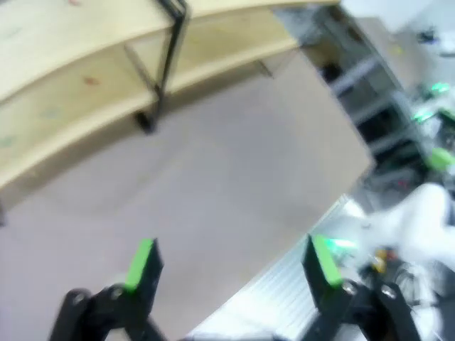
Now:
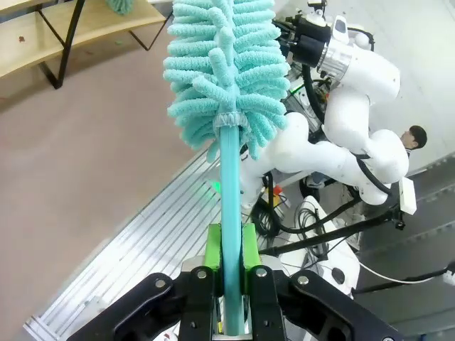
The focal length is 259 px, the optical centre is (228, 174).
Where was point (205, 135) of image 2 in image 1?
moved
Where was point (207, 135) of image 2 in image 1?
moved
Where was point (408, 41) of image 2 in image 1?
out of view
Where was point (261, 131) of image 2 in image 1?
moved
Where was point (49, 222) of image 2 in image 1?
hidden
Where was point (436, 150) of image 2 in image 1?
out of view
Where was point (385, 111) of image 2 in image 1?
out of view
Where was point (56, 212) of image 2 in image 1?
hidden
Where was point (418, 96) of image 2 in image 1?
out of view
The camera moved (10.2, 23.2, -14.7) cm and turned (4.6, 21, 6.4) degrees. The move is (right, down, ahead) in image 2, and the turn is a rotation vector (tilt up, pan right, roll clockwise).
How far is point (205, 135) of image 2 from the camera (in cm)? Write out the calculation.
Match in image 1: it moved, so can't triangulate
Depth by eye: about 13.9 cm
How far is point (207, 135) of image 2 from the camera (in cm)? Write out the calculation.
Match in image 1: it moved, so can't triangulate
Depth by eye: about 13.9 cm
